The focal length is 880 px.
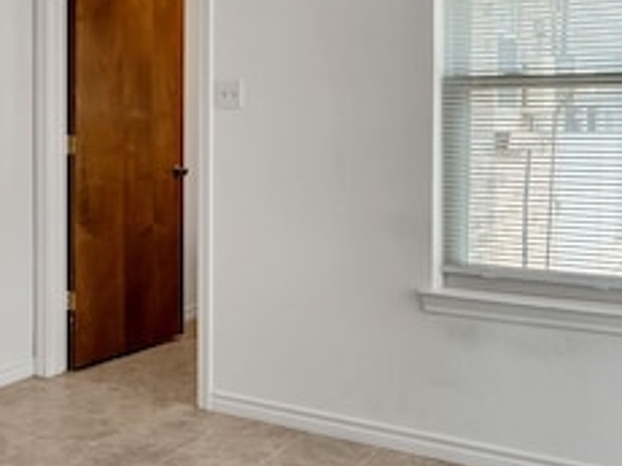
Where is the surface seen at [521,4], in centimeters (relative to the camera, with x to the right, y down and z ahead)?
(74, -82, 313)

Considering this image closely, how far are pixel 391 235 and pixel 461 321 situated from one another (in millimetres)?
402

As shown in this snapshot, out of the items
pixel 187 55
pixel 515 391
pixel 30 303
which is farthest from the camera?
pixel 187 55

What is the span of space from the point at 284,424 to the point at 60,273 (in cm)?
138

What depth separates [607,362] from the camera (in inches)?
121

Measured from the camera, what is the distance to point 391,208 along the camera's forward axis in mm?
3370

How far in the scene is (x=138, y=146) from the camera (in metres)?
4.65

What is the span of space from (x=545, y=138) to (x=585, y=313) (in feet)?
2.01

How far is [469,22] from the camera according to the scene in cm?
323

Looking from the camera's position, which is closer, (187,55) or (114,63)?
(114,63)

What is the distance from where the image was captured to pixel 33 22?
4.10m

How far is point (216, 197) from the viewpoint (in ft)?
12.3

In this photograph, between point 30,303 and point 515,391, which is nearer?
point 515,391

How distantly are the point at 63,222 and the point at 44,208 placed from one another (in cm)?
12

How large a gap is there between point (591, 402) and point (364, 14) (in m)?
1.59

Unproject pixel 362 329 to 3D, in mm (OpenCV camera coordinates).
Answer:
(189, 365, 3488)

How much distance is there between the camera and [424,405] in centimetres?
340

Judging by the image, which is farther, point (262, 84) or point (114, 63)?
point (114, 63)

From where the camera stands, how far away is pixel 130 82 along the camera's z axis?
14.9ft

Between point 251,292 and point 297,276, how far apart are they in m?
0.23

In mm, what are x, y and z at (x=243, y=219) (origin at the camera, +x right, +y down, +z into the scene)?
(-290, -64, 3690)

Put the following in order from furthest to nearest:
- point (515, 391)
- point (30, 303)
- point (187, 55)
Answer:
point (187, 55) > point (30, 303) > point (515, 391)

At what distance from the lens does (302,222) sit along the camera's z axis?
3560mm
